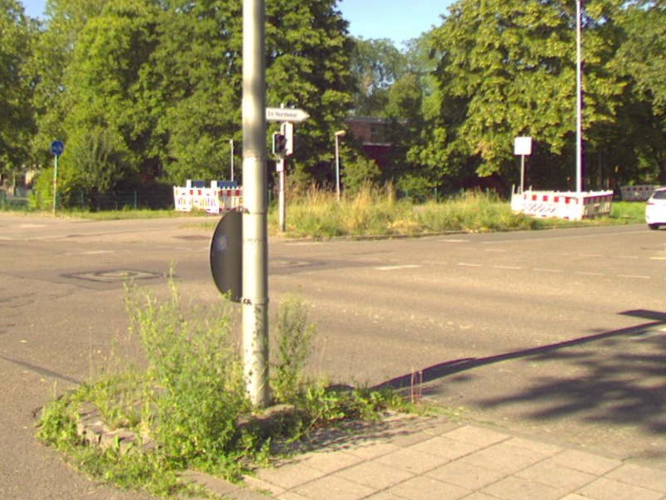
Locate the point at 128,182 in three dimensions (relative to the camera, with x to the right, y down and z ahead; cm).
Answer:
(-908, -289, 3595)

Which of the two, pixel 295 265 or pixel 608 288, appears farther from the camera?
pixel 295 265

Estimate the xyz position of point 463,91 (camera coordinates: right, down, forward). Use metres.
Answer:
(8.19, -9.89, 54.21)

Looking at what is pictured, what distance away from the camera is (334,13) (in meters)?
44.5

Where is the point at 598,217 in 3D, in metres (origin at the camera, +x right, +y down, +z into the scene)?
(10.20, -1.30, 34.39)

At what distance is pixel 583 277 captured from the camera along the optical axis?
590 inches

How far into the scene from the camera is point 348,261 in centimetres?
1813

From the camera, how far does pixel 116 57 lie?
44821 millimetres

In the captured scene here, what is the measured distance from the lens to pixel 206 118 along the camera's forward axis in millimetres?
42308

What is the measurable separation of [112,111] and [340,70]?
1299 cm

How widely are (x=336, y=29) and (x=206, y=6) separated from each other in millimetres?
9070

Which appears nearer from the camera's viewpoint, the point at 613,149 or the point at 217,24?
the point at 217,24

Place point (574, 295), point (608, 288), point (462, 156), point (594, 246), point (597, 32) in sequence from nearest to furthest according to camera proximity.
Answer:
point (574, 295) < point (608, 288) < point (594, 246) < point (462, 156) < point (597, 32)

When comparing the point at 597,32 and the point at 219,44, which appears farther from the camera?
the point at 597,32

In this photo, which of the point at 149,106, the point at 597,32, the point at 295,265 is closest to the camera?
the point at 295,265

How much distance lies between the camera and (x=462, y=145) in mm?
51922

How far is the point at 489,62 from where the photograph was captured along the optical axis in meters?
53.2

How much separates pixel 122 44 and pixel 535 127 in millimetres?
25250

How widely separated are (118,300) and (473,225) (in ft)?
66.2

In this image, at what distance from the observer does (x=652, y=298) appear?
12.0 metres

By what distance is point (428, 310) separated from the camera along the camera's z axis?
33.6 feet

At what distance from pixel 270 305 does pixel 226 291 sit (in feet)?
4.85

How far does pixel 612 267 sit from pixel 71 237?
1503 centimetres
